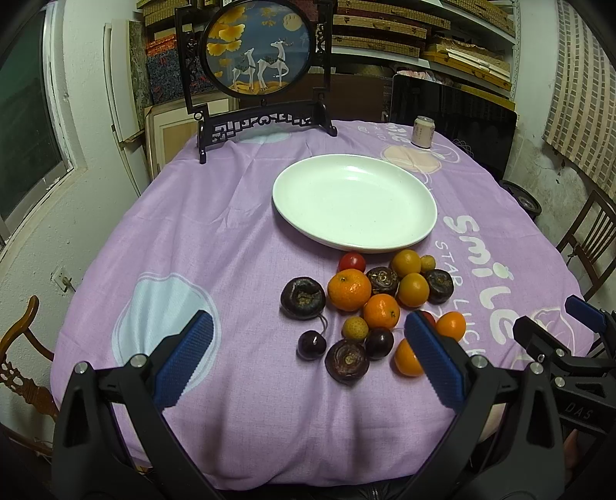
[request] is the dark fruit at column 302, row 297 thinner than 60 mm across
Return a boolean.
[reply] True
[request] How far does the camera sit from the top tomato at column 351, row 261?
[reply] 259 mm
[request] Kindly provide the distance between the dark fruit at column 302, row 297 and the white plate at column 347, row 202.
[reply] 199 mm
